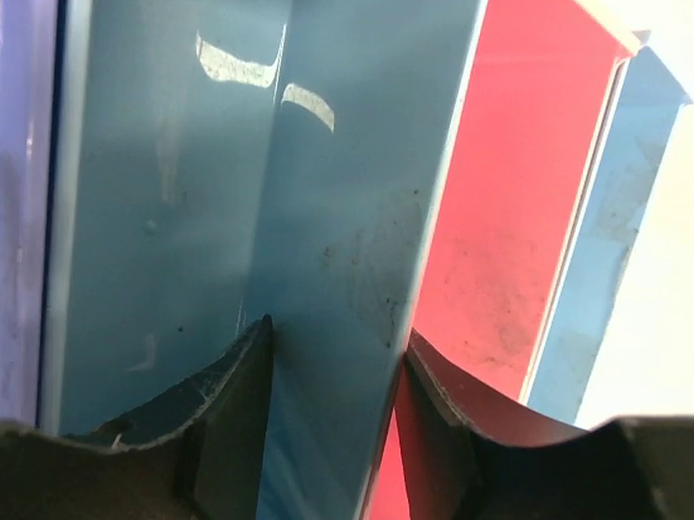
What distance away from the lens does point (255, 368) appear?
11.6 centimetres

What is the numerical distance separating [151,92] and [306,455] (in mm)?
107

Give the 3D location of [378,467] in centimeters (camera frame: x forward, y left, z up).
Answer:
(12.2, -0.8, -5.2)

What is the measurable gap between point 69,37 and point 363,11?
0.222ft

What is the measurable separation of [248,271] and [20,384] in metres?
0.070

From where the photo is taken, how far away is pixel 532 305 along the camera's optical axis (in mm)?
198

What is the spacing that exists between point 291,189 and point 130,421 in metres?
0.084

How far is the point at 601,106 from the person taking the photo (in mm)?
179

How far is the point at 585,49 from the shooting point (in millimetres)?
171

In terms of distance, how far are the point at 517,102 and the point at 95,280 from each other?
152mm

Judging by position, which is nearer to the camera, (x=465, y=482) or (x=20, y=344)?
(x=465, y=482)

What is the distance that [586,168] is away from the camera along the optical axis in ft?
0.607

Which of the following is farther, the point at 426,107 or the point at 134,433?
the point at 426,107

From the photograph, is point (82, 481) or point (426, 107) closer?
point (82, 481)

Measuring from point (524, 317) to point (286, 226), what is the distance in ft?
0.357

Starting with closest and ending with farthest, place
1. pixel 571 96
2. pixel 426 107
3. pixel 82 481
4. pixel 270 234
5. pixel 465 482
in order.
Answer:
1. pixel 82 481
2. pixel 465 482
3. pixel 426 107
4. pixel 270 234
5. pixel 571 96

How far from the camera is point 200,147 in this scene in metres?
0.140

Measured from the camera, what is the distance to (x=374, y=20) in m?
0.119

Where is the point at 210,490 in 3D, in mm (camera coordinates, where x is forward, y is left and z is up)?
(75, 21, -36)

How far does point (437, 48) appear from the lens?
0.105 m

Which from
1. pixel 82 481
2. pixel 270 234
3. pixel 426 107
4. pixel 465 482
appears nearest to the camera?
pixel 82 481

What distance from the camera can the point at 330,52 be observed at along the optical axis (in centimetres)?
13.2

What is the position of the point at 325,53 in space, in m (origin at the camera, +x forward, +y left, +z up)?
(0.133, 0.006, 0.056)
